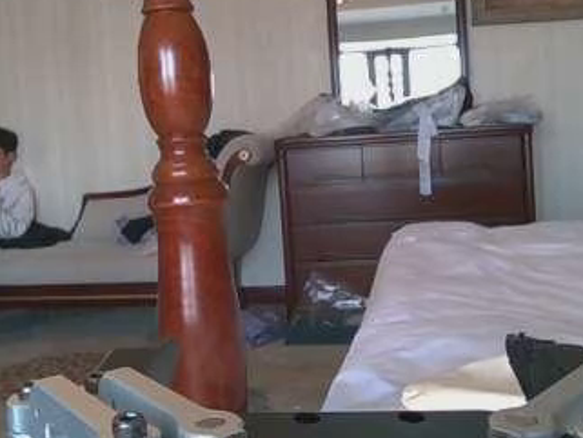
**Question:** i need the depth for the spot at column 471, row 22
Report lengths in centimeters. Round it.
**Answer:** 359

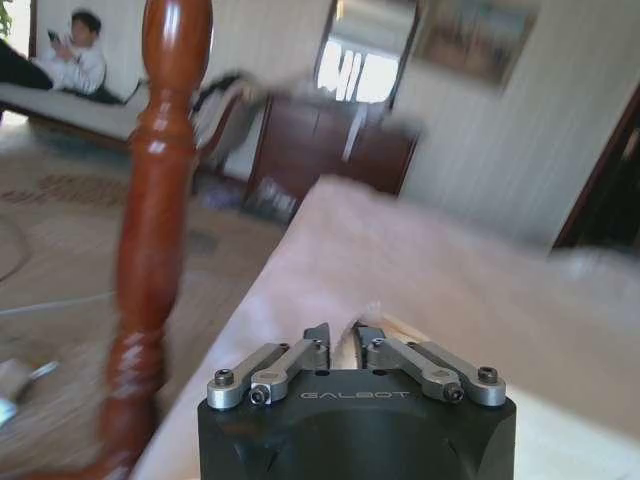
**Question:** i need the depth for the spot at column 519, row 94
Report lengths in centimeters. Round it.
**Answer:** 321

